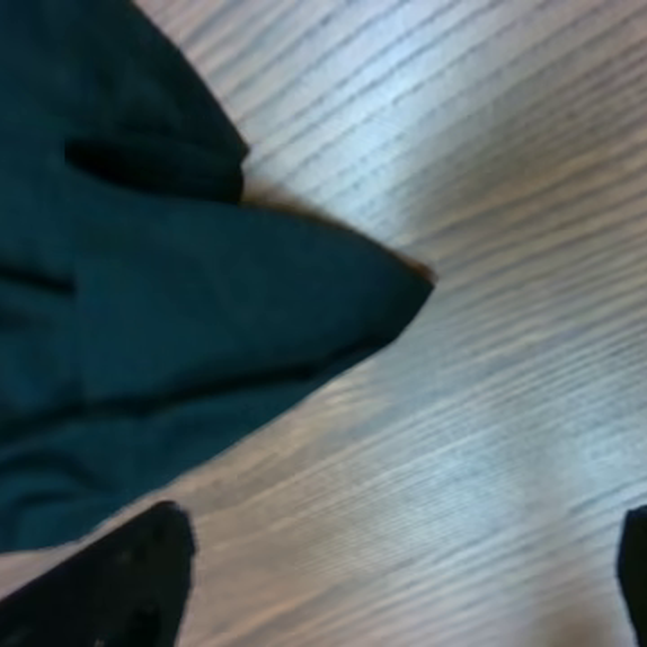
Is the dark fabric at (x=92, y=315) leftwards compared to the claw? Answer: Yes.
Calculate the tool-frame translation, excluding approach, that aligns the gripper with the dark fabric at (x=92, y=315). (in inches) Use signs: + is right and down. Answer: [-6.1, 1.8]
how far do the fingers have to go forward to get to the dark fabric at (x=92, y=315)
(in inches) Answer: 7.5
